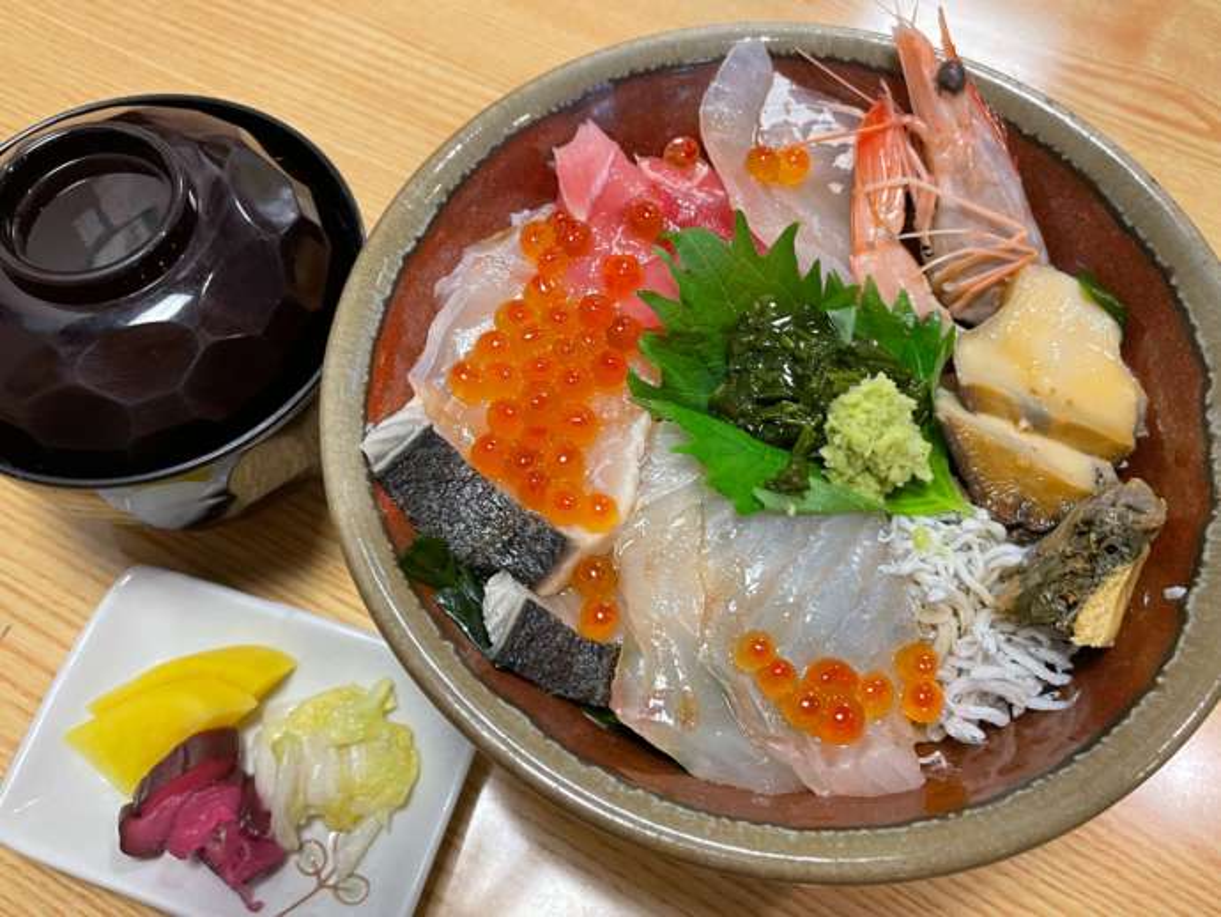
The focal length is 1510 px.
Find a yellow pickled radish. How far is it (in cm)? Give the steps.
Pixel: (209, 666)
Edges: (89, 705), (292, 659)
Size in pixels = sqrt((292 - 89)^2 + (705 - 659)^2) = 208 px
Real size ≈ 4.8 cm
Distance from the camera = focal length * real size / size in pixels = 1510 * 4.8 / 208 = 34.8 cm
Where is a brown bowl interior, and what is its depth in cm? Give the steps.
Pixel: (1067, 250)
Edges: (437, 222), (1181, 625)
Size in pixels = sqrt((1181 - 437)^2 + (625 - 222)^2) = 846 px
Real size ≈ 17.6 cm
Distance from the camera = focal length * real size / size in pixels = 1510 * 17.6 / 846 = 31.4 cm
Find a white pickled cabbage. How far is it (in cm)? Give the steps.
Pixel: (335, 765)
Edges: (275, 834), (393, 687)
Size in pixels = sqrt((393 - 275)^2 + (834 - 687)^2) = 189 px
Real size ≈ 4.2 cm
Distance from the camera = focal length * real size / size in pixels = 1510 * 4.2 / 189 = 33.6 cm
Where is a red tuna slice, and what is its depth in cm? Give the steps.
Pixel: (609, 204)
Edges: (556, 149), (726, 234)
Size in pixels = sqrt((726 - 556)^2 + (234 - 149)^2) = 190 px
Real size ≈ 4.3 cm
Distance from the camera = focal length * real size / size in pixels = 1510 * 4.3 / 190 = 34.2 cm
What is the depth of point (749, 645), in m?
0.31
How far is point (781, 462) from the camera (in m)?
0.32
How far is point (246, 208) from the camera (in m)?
0.32
